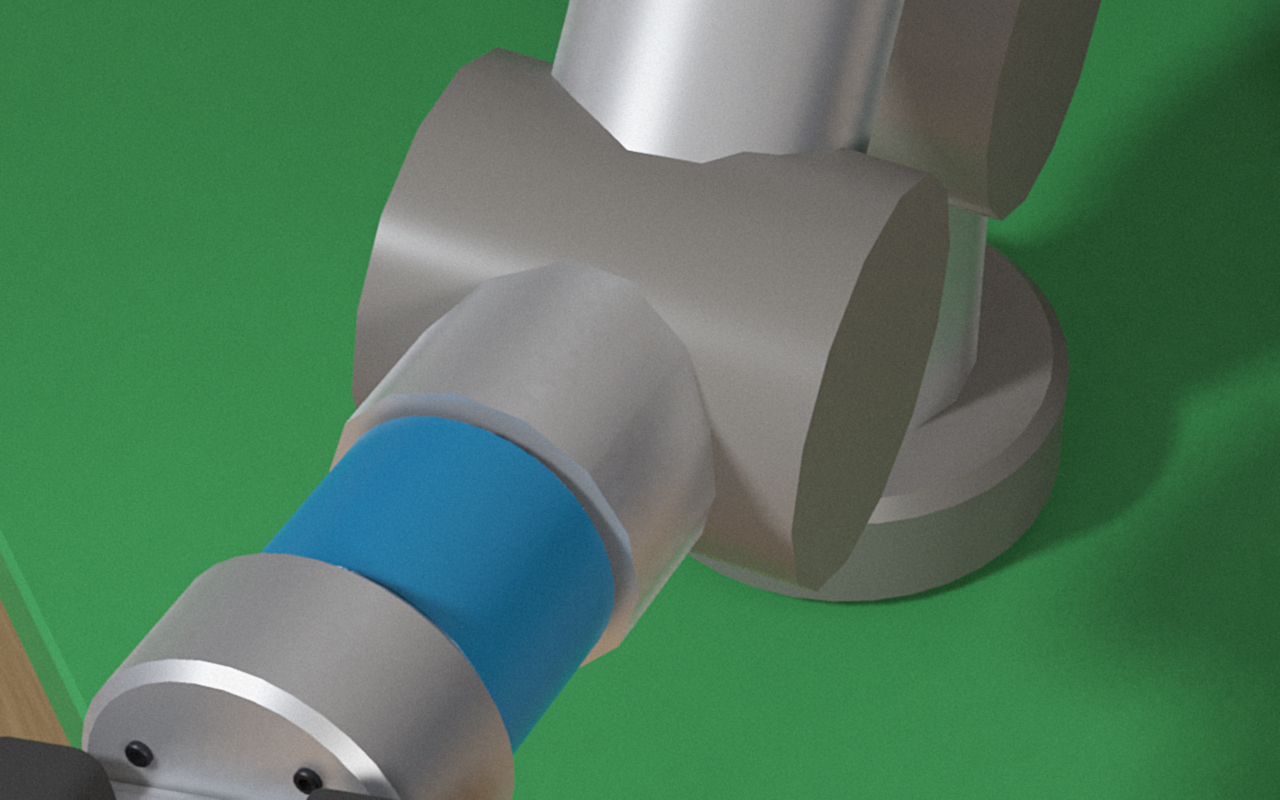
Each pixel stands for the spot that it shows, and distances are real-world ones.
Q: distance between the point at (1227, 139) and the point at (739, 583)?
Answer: 20.2 cm
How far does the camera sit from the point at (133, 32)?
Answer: 117.8 cm
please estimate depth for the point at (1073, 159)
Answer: 114.4 cm
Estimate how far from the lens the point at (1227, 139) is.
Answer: 114.9 cm
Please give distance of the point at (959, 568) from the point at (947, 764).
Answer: 5.4 cm
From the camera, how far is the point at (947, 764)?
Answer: 100.5 cm
